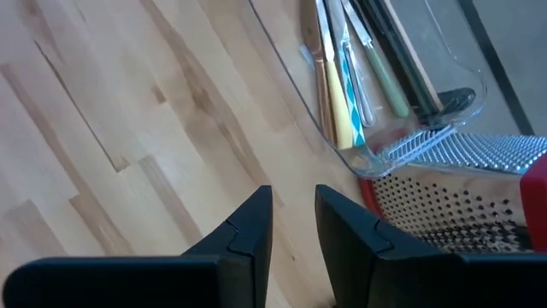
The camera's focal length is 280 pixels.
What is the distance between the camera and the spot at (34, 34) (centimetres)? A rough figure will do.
Around 29 centimetres.
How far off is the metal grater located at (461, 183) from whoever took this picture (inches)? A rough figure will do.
Around 8 inches.
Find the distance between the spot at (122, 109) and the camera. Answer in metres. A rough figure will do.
Around 0.31 metres.
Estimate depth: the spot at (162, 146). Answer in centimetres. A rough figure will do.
Around 32 centimetres.
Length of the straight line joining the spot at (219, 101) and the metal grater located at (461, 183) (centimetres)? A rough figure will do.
Around 25 centimetres.
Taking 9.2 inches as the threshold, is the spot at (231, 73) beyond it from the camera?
Yes.
